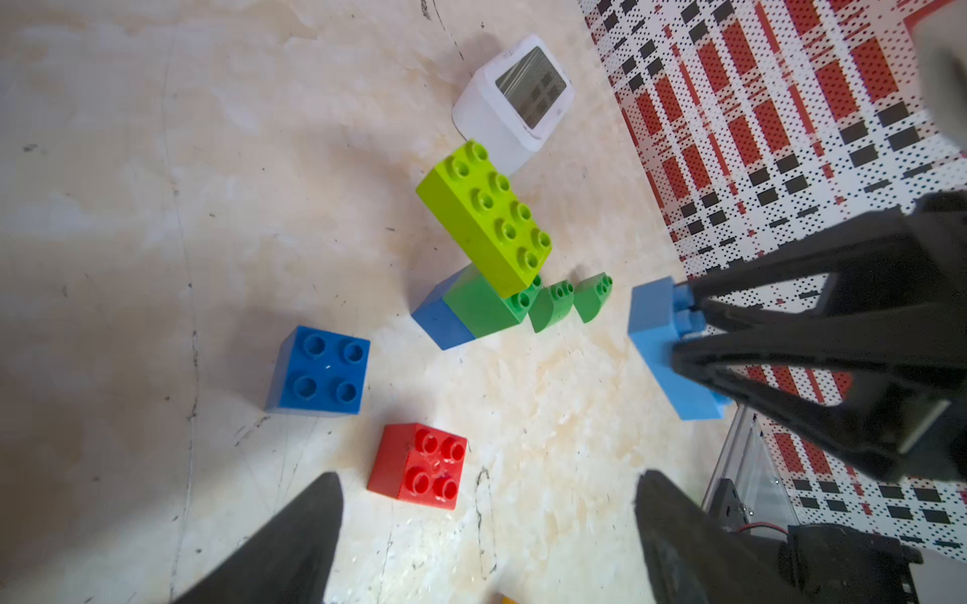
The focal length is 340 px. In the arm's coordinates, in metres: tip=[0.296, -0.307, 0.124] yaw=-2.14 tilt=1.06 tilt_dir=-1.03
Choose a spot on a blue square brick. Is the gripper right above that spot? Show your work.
Blue square brick: at (318, 371)
Spot straight below the gripper: (351, 479)
Gap right in the picture ≈ -0.035 m
Gap up in the picture ≈ 0.039 m
Picture right, in the arm's axes = (cos(yaw), sin(yaw)) = (cos(-2.14), sin(-2.14)) = (-0.539, -0.842)
Picture up, in the arm's axes = (-sin(yaw), cos(yaw)) = (0.842, -0.539)
Move = gap right × picture right + gap up × picture up = -0.035 × (-0.539, -0.842) + 0.039 × (0.842, -0.539) = (0.052, 0.008) m
New position = tip + move = (0.296, -0.307) + (0.052, 0.008) = (0.348, -0.299) m
Length of the move = √(0.052² + 0.008²) = 0.053 m
Lined up (within 0.02 m)? 0.053 ≥ 0.02, so no
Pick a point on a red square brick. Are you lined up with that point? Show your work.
Red square brick: at (419, 466)
Spot straight below the gripper: (351, 479)
Gap right in the picture ≈ 0.018 m
Gap up in the picture ≈ 0.005 m
Picture right, in the arm's axes = (cos(yaw), sin(yaw)) = (cos(-2.14), sin(-2.14)) = (-0.539, -0.842)
Picture up, in the arm's axes = (-sin(yaw), cos(yaw)) = (0.842, -0.539)
Move = gap right × picture right + gap up × picture up = 0.018 × (-0.539, -0.842) + 0.005 × (0.842, -0.539) = (-0.005, -0.018) m
New position = tip + move = (0.296, -0.307) + (-0.005, -0.018) = (0.291, -0.325) m
Length of the move = √((-0.005)² + (-0.018)²) = 0.019 m
Lined up (within 0.02 m)? 0.019 < 0.02, so yes
